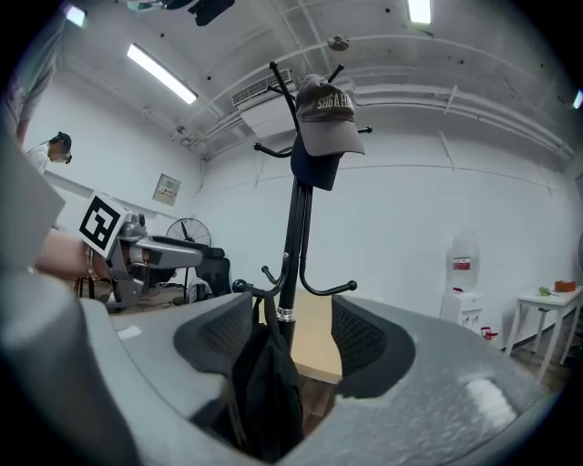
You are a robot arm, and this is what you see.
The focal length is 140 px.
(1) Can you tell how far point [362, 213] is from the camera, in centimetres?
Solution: Around 128.0 centimetres
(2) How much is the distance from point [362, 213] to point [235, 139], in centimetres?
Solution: Around 265.0 centimetres
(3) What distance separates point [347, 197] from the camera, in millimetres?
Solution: Around 1379 millimetres
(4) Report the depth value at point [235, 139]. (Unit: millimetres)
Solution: Around 2333 millimetres
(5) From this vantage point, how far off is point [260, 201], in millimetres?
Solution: Around 1851 millimetres
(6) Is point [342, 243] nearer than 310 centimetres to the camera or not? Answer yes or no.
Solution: Yes
